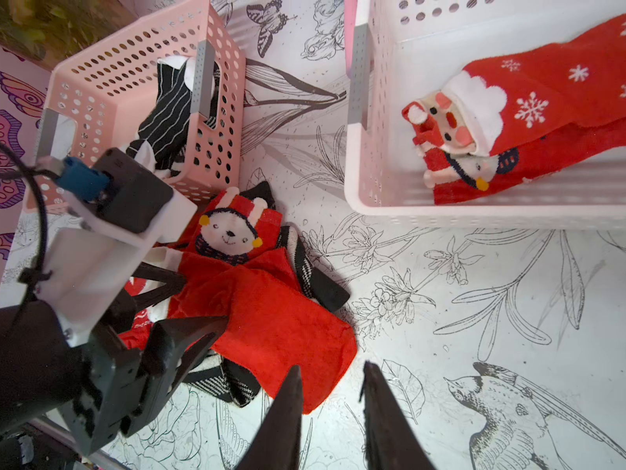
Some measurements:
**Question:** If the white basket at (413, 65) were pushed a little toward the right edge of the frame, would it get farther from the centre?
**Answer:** yes

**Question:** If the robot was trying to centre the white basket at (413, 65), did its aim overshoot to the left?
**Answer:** yes

